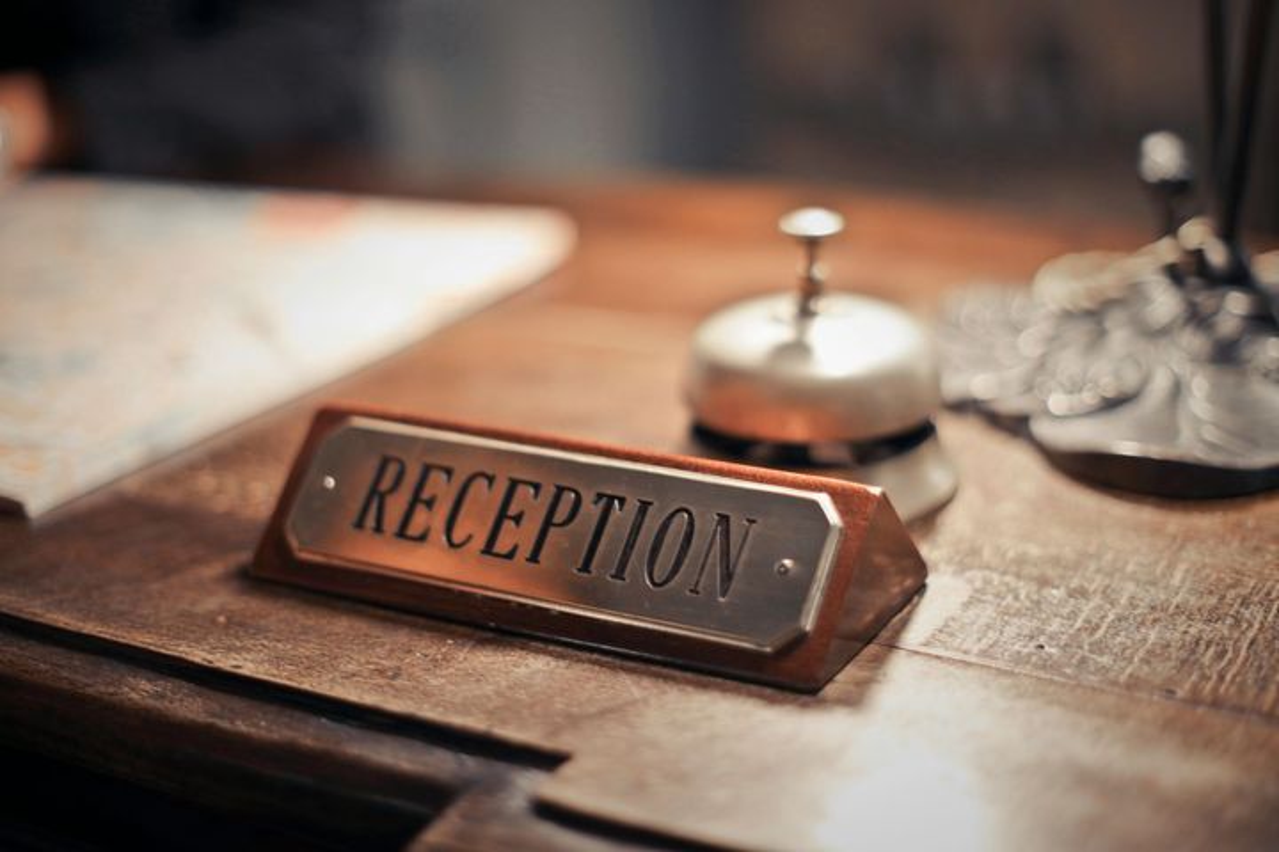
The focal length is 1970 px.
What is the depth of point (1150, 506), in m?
0.576
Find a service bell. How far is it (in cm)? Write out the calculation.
Location: (821, 382)
Endpoints: (725, 307), (953, 481)
Span in pixels = sqrt((953 - 725)**2 + (481 - 307)**2) = 287 px
Actual span ~ 8.2 cm
Distance from the camera = focal length * actual span / span in pixels = 1970 * 8.2 / 287 = 56.3 cm
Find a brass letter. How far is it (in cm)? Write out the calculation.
Location: (723, 554)
Endpoints: (700, 593), (730, 517)
Span in pixels = sqrt((730 - 700)**2 + (593 - 517)**2) = 82 px
Actual span ~ 2.1 cm
Distance from the camera = focal length * actual span / span in pixels = 1970 * 2.1 / 82 = 50.5 cm
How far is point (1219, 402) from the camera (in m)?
0.603
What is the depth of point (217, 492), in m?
0.609
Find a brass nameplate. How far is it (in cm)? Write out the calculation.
Location: (569, 538)
Endpoints: (281, 501), (915, 586)
Span in pixels = sqrt((915 - 281)**2 + (586 - 501)**2) = 640 px
Actual span ~ 16.7 cm
Distance from the camera = focal length * actual span / span in pixels = 1970 * 16.7 / 640 = 51.4 cm
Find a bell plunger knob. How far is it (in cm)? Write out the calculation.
Location: (810, 244)
Endpoints: (809, 315), (812, 208)
Span in pixels = sqrt((812 - 809)**2 + (315 - 208)**2) = 107 px
Actual span ~ 3.1 cm
Distance from the camera = focal length * actual span / span in pixels = 1970 * 3.1 / 107 = 57.1 cm
